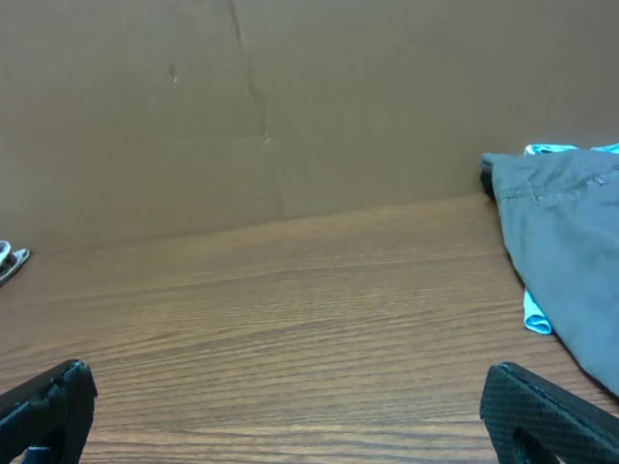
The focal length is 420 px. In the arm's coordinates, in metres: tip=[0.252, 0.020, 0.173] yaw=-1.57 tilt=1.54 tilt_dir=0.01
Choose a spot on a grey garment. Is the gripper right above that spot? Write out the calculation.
Grey garment: pixel (614, 258)
Where the gripper would land: below the picture
Error right in the picture ≈ 0.242 m
Error up in the picture ≈ 0.228 m
Picture right, in the arm's axes = (cos(yaw), sin(yaw)) = (cos(-1.57), sin(-1.57)) = (0.001, -1.000)
Picture up, in the arm's axes = (-sin(yaw), cos(yaw)) = (1.000, 0.001)
Move = error right × picture right + error up × picture up = 0.242 × (0.001, -1.000) + 0.228 × (1.000, 0.001) = (0.228, -0.242) m
New position = tip + move = (0.252, 0.020) + (0.228, -0.242) = (0.480, -0.222) m
Length of the move = √(0.228² + (-0.242)²) = 0.332 m
Lined up (within 0.02 m)? 0.332 ≥ 0.02, so no
